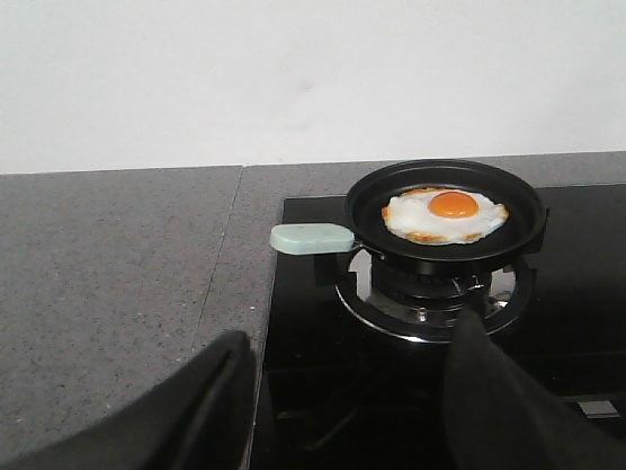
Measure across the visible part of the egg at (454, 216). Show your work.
Real size ≈ 10.6 cm
Opposite edges: (383, 216), (508, 216)
Size in the image = 508 - 383 = 125 px
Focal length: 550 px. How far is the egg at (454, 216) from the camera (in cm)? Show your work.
Distance from the camera = focal length · real size / size in the image = 550 · 10.6 / 125 = 46.6 cm
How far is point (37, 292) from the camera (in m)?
0.524
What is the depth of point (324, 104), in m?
0.701
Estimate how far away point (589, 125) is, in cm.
73.7
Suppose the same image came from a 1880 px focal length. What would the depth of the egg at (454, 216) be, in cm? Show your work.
Distance from the camera = focal length · real size / size in the image = 1880 · 10.6 / 125 = 159.4 cm
